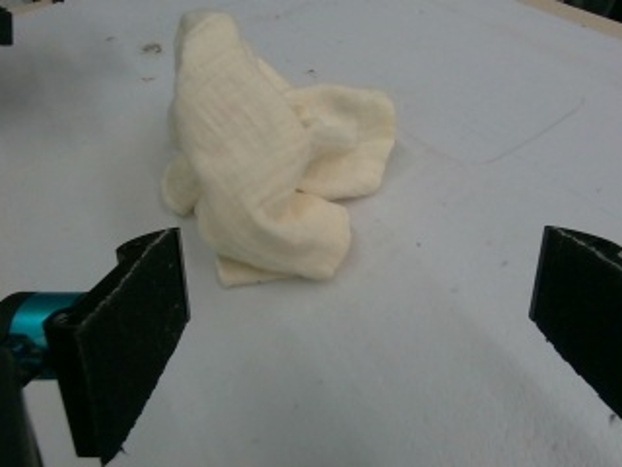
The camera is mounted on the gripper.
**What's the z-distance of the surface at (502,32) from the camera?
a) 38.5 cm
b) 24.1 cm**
a

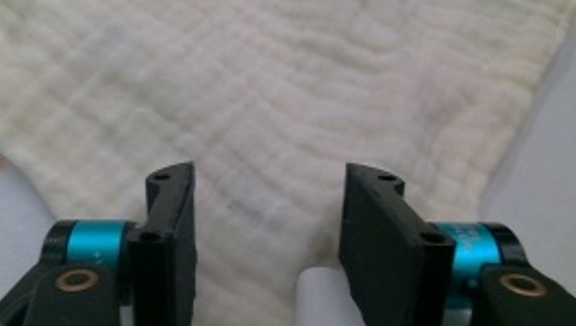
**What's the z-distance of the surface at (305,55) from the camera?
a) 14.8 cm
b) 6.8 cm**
a

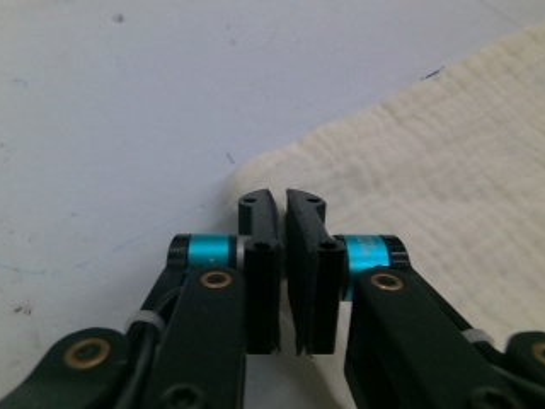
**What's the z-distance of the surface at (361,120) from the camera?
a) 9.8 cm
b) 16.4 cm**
b

